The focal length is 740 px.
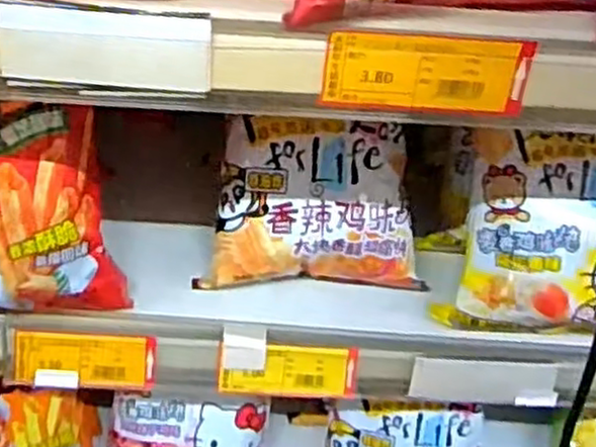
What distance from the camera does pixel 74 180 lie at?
0.460m

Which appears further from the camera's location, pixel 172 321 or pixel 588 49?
pixel 172 321

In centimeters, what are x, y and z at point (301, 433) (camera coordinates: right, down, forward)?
(0.2, 20.7, 73.6)

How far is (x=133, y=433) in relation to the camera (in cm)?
65.1

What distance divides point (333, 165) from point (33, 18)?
24.3 centimetres

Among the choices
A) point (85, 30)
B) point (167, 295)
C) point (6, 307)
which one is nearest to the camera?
point (85, 30)

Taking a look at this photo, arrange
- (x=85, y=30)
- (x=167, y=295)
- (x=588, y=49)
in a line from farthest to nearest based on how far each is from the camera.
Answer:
(x=167, y=295) → (x=588, y=49) → (x=85, y=30)

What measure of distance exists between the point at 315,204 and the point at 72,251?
0.555 ft

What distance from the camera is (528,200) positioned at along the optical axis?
501 mm

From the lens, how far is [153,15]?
33.8cm

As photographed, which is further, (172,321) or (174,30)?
(172,321)

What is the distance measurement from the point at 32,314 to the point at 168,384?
18.4 centimetres

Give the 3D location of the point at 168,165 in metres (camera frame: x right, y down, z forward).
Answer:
(-0.134, -0.060, 0.754)

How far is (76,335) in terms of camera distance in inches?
20.10

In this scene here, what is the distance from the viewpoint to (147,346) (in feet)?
1.700

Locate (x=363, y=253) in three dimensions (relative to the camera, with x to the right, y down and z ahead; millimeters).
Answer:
(46, 21, 532)

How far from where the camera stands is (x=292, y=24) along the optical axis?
351 mm

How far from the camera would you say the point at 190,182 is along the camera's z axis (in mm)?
754

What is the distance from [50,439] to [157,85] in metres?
0.398

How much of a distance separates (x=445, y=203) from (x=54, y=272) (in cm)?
30.6

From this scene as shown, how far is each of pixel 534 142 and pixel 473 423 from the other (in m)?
0.277

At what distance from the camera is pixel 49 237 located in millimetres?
461
